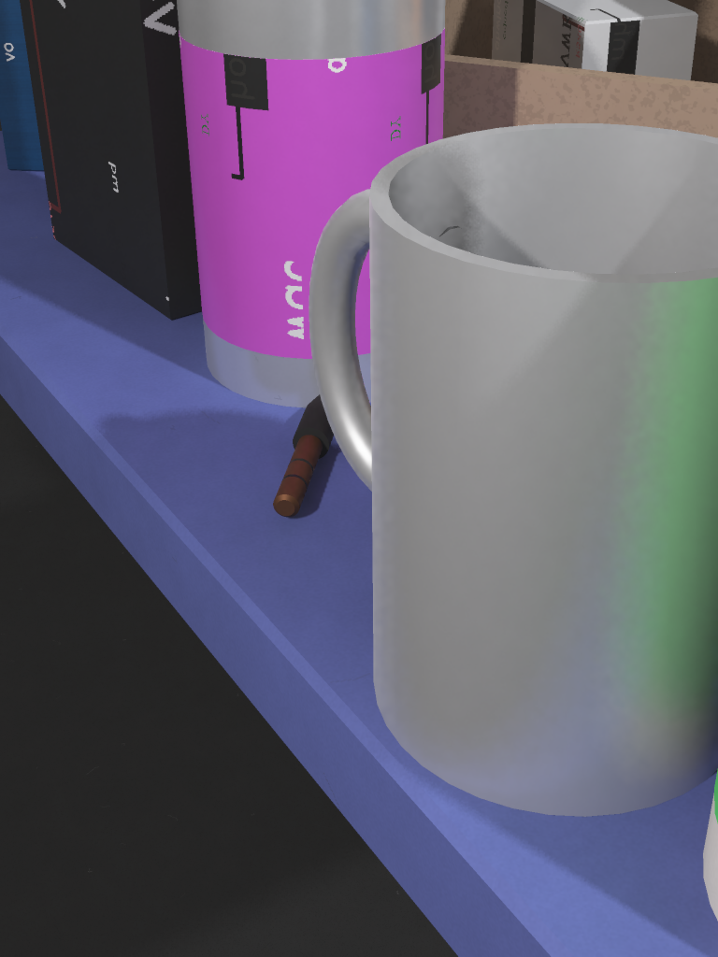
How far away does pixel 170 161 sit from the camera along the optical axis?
38.0 centimetres

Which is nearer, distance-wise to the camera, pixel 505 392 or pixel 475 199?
pixel 505 392

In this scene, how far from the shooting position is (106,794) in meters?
1.392

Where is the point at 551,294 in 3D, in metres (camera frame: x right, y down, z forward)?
(0.026, -0.025, 0.179)

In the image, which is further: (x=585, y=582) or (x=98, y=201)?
(x=98, y=201)

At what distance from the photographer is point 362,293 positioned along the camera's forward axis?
1.117 ft

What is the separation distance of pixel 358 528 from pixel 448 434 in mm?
109

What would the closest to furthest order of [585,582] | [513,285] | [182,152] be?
1. [513,285]
2. [585,582]
3. [182,152]

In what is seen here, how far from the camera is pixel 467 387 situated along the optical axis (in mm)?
192

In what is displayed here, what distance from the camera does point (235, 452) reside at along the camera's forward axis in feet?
1.103

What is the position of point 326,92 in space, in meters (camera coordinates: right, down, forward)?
(-0.008, -0.092, 0.311)

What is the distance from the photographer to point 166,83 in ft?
1.211

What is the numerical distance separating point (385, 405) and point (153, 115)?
7.62 inches

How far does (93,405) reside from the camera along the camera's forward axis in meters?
0.359

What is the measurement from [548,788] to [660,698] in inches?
1.02

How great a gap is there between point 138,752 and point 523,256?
1.277 meters

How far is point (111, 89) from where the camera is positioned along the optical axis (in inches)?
15.18

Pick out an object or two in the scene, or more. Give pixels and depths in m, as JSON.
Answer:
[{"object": "plug", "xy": [304, 458], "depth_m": 0.318}]
